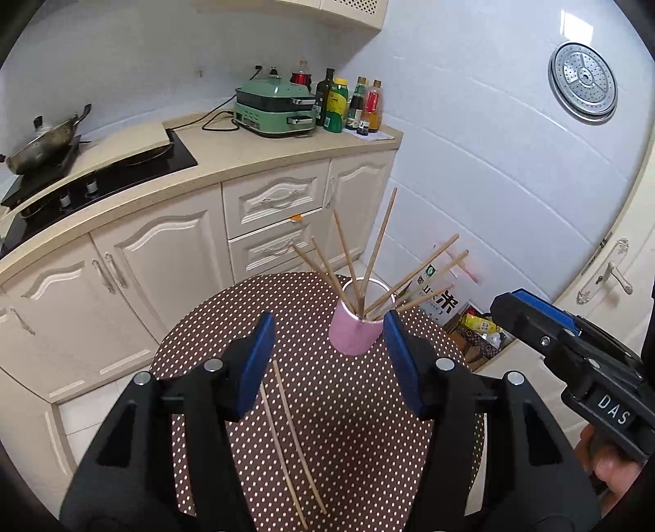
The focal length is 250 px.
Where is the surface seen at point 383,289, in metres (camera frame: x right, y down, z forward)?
(0.080, 0.053, 0.364)

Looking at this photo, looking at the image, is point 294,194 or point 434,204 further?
point 434,204

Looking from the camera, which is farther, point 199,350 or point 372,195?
point 372,195

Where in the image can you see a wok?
[45, 141]

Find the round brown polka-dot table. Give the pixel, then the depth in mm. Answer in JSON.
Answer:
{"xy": [352, 430], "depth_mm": 291}

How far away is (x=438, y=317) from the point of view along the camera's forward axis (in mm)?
1012

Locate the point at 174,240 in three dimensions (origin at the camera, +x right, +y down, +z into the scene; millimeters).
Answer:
(-439, -35, 619)

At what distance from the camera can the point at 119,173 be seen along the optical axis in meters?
0.516

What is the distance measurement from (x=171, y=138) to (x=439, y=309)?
1.251 meters

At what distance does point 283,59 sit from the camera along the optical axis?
0.943m

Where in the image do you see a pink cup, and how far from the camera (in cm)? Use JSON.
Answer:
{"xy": [353, 332], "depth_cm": 33.4}

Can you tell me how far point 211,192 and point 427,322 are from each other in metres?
0.613

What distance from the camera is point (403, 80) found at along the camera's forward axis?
2.890 ft

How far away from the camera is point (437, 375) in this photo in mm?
76

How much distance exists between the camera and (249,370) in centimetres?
8.3

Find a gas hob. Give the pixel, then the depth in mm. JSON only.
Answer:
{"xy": [123, 168], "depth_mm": 536}

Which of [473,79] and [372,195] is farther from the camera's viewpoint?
[372,195]

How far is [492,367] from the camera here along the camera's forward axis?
0.780m

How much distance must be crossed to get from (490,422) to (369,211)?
4.030 ft

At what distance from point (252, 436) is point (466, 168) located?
3.457 ft

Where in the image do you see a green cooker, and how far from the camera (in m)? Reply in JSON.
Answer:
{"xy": [272, 109], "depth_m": 0.728}

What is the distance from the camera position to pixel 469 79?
2.222 feet
